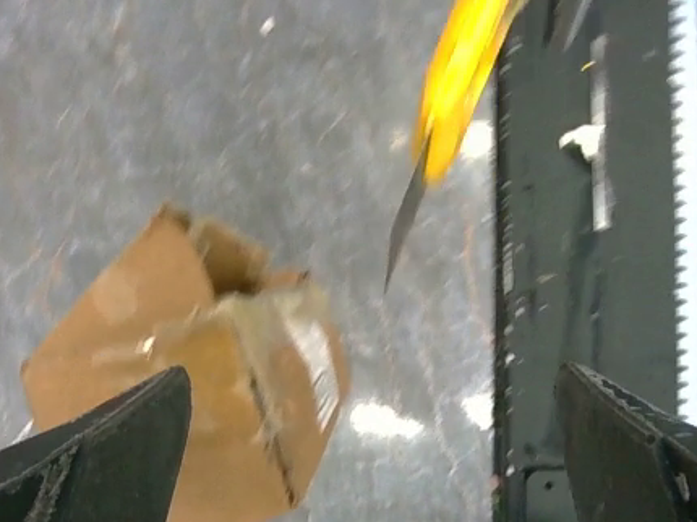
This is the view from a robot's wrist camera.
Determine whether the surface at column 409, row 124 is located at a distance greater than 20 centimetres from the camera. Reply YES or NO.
YES.
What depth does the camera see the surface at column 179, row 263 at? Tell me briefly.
Roughly 20.0 centimetres.
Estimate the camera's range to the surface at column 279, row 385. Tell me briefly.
Depth: 21.4 centimetres.
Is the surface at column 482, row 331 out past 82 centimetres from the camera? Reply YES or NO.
NO.
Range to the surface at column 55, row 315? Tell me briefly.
The surface at column 55, row 315 sits about 43.9 centimetres away.
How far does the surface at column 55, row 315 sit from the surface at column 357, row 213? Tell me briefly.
21.6 centimetres or so.
